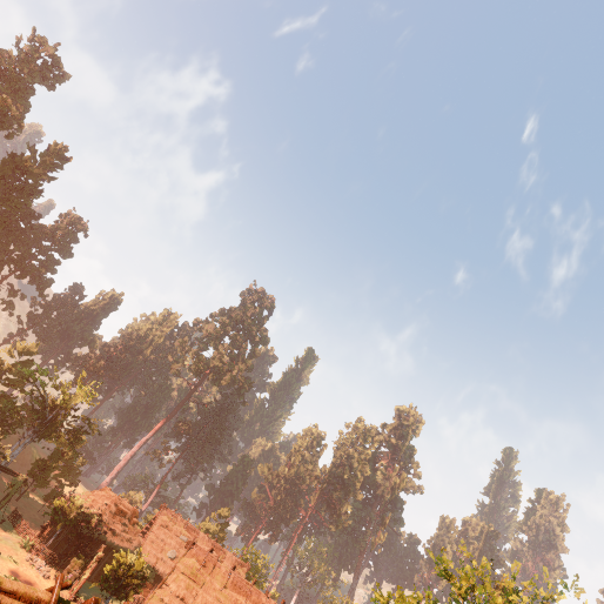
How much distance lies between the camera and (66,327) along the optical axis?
236 feet

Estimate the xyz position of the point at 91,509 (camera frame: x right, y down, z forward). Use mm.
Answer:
(-20070, 19850, 34162)

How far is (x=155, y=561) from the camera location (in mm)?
36183

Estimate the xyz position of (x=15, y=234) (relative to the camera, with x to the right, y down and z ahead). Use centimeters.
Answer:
(-4390, -1004, 5745)

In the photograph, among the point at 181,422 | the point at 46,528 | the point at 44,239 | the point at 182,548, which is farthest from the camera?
the point at 181,422

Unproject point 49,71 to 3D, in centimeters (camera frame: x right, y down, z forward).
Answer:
(-3902, -3529, 5958)

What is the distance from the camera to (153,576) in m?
35.8

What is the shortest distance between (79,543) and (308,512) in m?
53.5

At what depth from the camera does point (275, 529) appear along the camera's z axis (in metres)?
72.8

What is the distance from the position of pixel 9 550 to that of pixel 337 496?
62079mm

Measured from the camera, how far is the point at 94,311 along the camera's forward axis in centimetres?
7869

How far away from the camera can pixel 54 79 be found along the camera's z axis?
195 feet

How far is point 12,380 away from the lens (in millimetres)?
46694

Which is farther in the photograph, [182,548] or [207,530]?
[207,530]

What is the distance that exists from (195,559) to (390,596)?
12.9 meters

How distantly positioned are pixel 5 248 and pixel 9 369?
69.2 feet

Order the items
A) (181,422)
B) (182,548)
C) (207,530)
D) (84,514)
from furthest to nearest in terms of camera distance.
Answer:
(181,422), (207,530), (182,548), (84,514)

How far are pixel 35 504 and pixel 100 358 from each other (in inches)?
1229

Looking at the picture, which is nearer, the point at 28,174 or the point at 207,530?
the point at 207,530

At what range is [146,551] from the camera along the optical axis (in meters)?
36.4

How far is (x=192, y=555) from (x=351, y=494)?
198 ft

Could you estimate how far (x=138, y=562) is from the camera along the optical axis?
25509mm

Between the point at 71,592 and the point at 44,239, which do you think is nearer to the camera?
the point at 71,592
